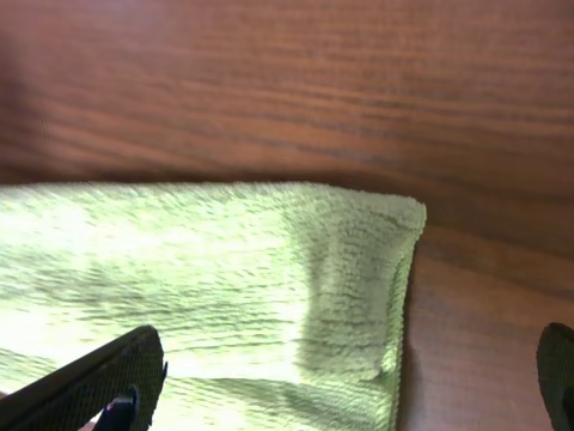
The z-distance from the camera to the green cloth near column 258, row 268 is 0.156 metres.
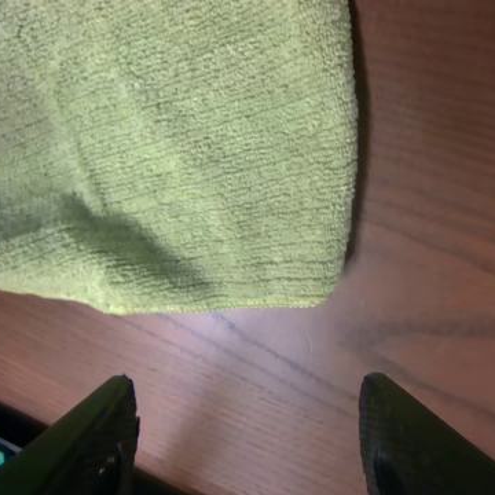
The z-distance from the camera to the green cloth near column 110, row 139 is 0.213 metres.
